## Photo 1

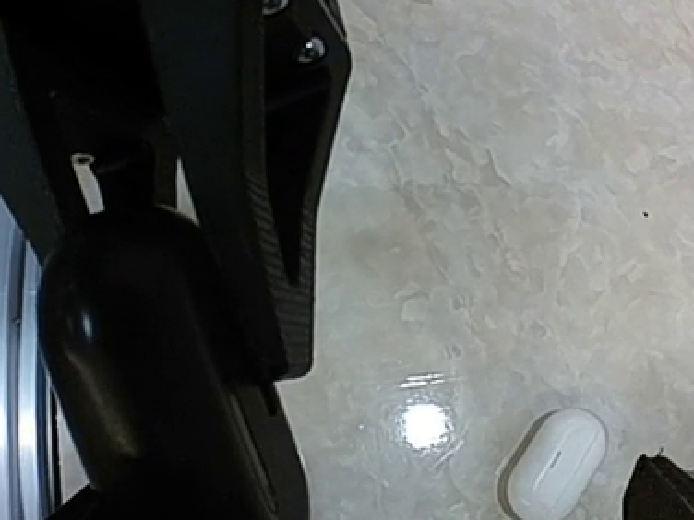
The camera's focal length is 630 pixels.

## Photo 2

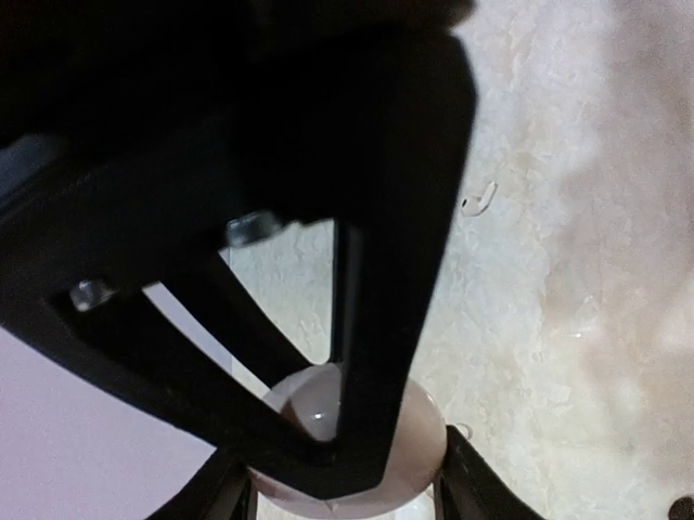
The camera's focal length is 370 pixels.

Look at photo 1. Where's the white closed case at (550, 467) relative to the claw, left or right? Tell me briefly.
My answer: right.
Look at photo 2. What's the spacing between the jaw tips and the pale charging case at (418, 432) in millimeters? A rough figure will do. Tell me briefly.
The pale charging case at (418, 432) is 25 millimeters away.
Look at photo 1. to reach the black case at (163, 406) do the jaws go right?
no
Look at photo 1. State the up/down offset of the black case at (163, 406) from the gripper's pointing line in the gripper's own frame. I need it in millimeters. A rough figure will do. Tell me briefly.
Target offset 28 millimeters up.
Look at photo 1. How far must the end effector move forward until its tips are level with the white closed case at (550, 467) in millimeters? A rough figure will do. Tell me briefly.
142 millimeters from the fingertips.
